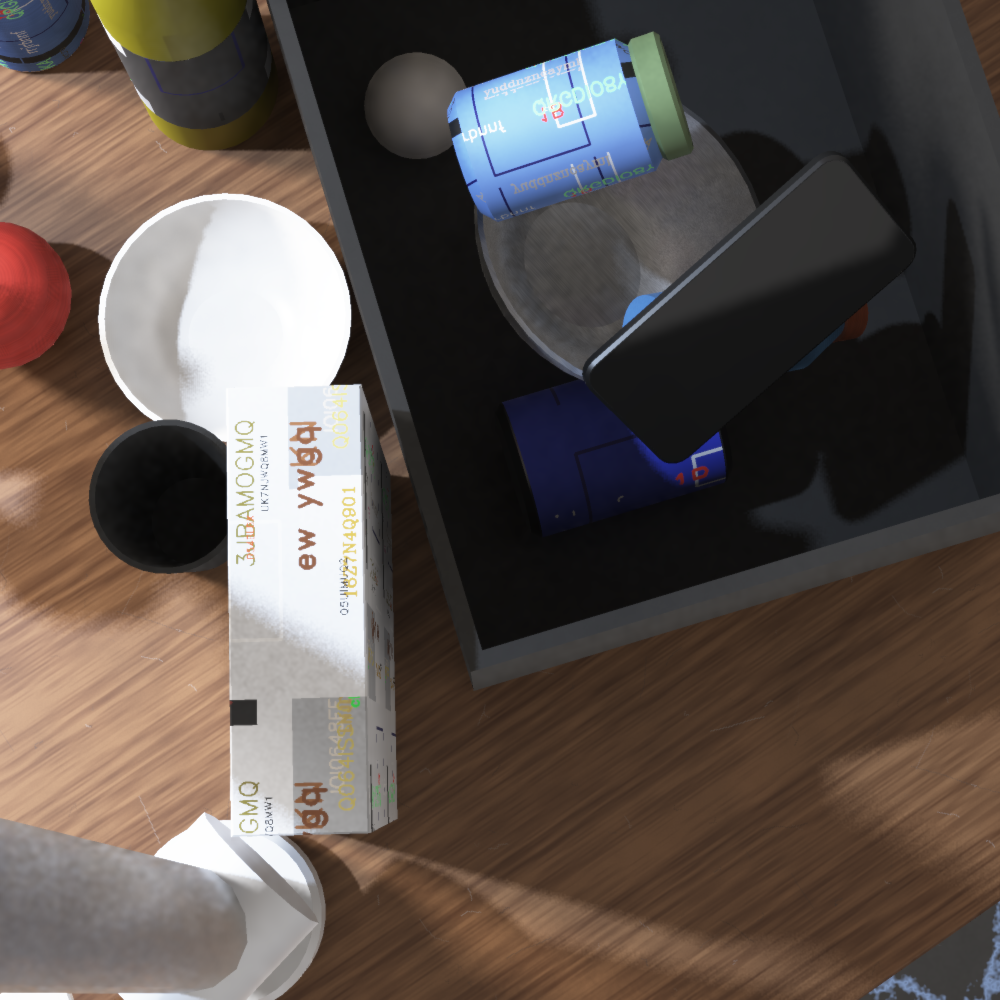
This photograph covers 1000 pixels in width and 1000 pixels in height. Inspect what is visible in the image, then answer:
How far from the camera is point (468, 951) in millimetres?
1134

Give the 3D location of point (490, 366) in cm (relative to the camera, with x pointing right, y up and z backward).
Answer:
(-0.5, 7.3, -117.0)

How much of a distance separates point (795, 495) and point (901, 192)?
0.561 ft

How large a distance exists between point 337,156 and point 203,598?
10.02 inches

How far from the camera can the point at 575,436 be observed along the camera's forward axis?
109.1 centimetres

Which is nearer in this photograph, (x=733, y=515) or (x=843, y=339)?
(x=843, y=339)

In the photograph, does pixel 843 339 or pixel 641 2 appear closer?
pixel 843 339

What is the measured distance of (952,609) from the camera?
1.158 m

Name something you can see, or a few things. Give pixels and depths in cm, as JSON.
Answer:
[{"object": "bowl", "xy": [221, 308], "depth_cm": 117.3}, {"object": "ball", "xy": [412, 104], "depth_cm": 113.1}]

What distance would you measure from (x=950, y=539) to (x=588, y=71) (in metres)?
0.301

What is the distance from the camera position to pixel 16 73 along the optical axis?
1193 mm

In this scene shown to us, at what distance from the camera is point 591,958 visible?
3.720ft

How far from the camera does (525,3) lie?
3.926 ft

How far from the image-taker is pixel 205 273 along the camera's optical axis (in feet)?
3.844

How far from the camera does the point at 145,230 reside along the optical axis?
1.128 metres

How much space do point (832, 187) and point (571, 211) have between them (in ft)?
0.606

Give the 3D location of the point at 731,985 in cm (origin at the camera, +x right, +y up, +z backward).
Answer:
(12.2, -25.6, -113.2)
